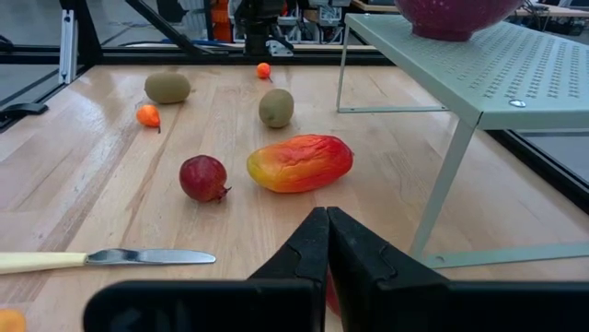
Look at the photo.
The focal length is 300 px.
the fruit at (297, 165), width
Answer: 6.3 centimeters.
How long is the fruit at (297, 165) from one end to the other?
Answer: 11.4 centimeters.
